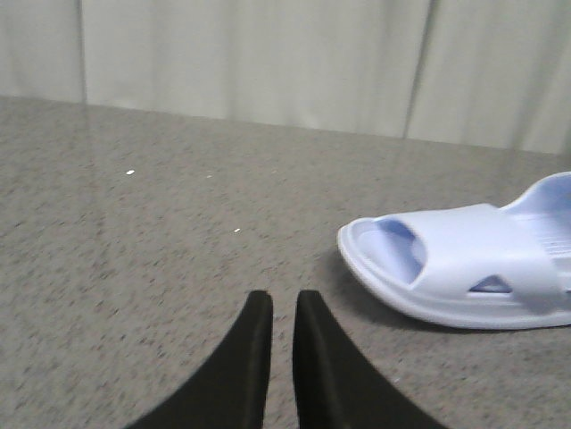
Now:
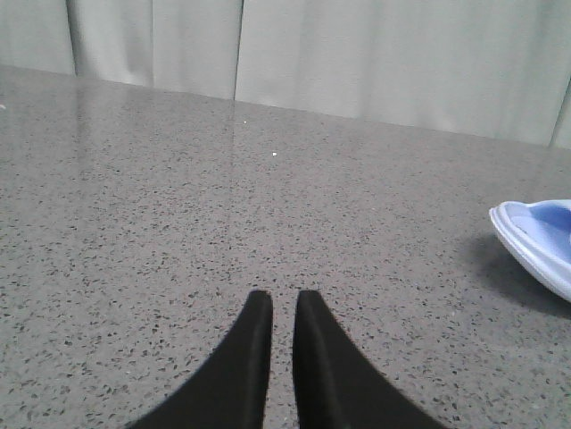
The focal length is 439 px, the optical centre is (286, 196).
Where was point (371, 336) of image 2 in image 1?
hidden
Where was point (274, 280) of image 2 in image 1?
[121, 340]
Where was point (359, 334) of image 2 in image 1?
hidden
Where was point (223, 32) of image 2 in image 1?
[62, 29]
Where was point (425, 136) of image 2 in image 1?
[291, 136]
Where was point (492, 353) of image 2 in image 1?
hidden
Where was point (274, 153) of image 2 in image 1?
[130, 171]
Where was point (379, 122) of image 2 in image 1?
[247, 122]
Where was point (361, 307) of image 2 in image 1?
hidden
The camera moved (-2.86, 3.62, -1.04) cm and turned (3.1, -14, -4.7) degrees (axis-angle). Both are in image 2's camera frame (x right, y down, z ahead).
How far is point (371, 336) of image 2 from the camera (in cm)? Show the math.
In image 1: hidden, so can't triangulate
Depth by eye ~ 22.6 cm
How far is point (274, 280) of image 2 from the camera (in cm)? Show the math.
In image 1: (121, 340)
Lens distortion: small
With the camera's turn undone = (121, 340) rotated by (-3.1, 14, 4.7) degrees = (222, 348)
Shift in y = 348 - 280 = 68 px
Pixels from centre = 348 - 196 = 152 px
Depth = (focal length * move down - pixels from centre * move ahead) / shift = (439 * 3.62 - 152 * (-1.04)) / 68 = (1589.18 - (-158.08)) / 68 = 1747.26 / 68 = 25.7 cm
